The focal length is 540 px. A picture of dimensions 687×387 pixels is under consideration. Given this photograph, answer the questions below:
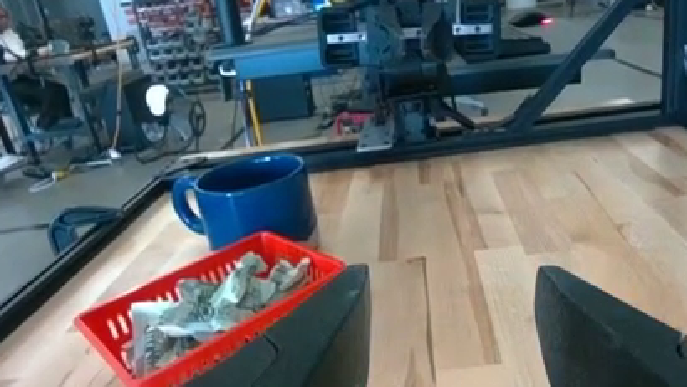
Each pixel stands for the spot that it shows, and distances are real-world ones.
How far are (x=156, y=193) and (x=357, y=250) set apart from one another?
318 millimetres

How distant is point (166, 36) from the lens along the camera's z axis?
11.723ft

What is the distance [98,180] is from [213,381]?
3.243 m

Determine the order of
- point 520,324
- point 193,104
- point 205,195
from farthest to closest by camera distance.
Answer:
1. point 193,104
2. point 205,195
3. point 520,324

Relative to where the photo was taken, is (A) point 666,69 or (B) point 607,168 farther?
(A) point 666,69

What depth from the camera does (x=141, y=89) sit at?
350.6cm

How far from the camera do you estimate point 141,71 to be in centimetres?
352.8

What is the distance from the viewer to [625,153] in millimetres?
500

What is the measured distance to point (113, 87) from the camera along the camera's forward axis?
11.371 ft

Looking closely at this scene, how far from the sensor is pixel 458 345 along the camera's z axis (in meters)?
0.298

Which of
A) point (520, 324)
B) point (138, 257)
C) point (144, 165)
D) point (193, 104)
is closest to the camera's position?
point (520, 324)

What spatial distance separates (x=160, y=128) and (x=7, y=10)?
1.248 meters

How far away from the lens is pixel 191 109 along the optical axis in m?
3.445

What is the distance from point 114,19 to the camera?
12.506 feet

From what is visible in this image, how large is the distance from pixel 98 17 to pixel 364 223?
12.779 ft

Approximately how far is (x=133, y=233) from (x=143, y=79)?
10.529ft

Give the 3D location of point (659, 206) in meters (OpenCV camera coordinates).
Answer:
(0.250, 0.011, 0.403)

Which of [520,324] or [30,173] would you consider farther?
[30,173]

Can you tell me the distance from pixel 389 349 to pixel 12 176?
142.11 inches

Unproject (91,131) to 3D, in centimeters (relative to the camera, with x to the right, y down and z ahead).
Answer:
(-154.2, -38.3, 353.8)

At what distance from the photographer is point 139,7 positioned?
11.699 ft

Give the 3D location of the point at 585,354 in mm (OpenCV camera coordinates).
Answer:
(37, 25, 79)

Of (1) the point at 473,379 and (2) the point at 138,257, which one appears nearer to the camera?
(1) the point at 473,379
